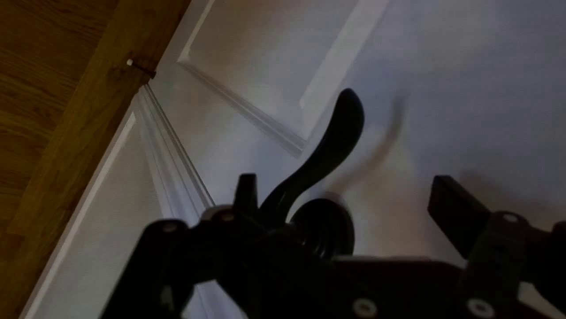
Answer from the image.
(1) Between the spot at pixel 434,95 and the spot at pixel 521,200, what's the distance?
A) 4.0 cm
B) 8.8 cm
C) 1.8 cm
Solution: B
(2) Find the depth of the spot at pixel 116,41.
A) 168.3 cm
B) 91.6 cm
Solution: B
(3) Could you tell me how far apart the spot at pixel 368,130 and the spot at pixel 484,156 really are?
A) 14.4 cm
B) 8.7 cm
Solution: B
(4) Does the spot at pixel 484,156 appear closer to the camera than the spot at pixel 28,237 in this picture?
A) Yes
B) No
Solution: A
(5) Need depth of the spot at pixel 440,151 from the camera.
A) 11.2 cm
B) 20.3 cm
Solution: B
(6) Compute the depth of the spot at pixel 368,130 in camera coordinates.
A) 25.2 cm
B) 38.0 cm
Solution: A
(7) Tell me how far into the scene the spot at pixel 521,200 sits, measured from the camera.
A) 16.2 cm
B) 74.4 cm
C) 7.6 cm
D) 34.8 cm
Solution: A
